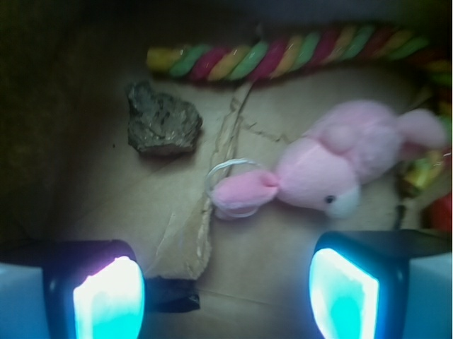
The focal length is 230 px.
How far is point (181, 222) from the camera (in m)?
0.118
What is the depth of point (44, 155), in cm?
12.1
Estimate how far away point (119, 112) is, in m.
0.130
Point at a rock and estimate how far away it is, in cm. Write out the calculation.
Position in the image: (165, 123)
Edges: (129, 119), (199, 117)
Span in the image = sqrt((199 - 129)**2 + (119 - 117)**2) = 70 px
True span ~ 3.3 cm
Depth = focal length * true span / span in the image = 230 * 3.3 / 70 = 10.8 cm
